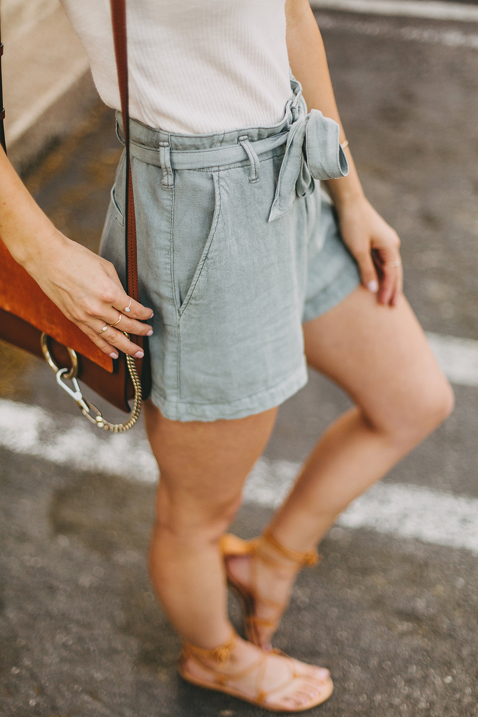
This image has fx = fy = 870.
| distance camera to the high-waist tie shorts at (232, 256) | 0.93 m |
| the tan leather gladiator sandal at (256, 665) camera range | 1.32 m |
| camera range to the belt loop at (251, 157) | 0.91 m |
